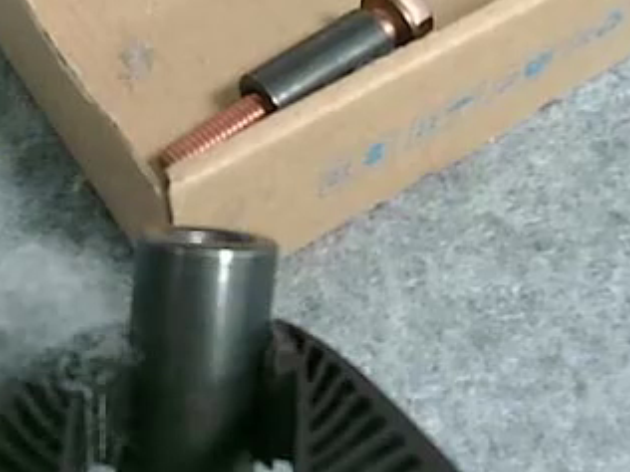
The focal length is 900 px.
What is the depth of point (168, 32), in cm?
23.3
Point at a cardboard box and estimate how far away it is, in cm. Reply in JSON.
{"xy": [68, 78], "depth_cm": 17.2}
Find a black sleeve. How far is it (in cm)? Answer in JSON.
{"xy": [194, 365], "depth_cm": 11.9}
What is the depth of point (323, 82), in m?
0.21
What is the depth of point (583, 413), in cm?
17.9
